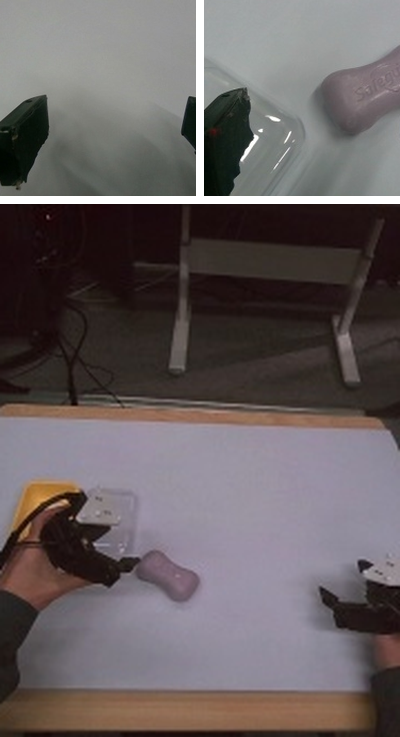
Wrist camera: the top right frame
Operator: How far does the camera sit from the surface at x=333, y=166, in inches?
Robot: 6.9
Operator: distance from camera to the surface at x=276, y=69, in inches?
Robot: 8.4
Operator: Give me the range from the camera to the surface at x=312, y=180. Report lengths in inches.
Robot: 6.8
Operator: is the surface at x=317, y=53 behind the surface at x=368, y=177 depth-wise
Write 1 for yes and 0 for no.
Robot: 1
